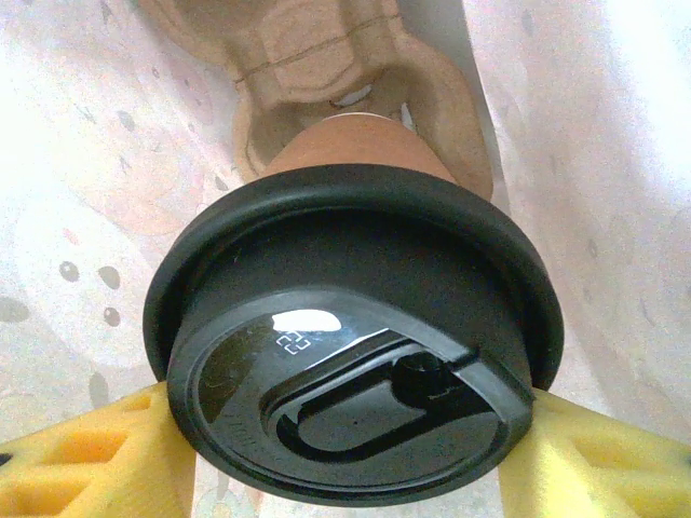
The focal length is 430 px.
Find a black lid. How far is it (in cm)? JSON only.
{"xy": [353, 321], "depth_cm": 7.2}
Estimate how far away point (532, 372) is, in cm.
9.7
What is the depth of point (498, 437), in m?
0.082
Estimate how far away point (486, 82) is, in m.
0.199
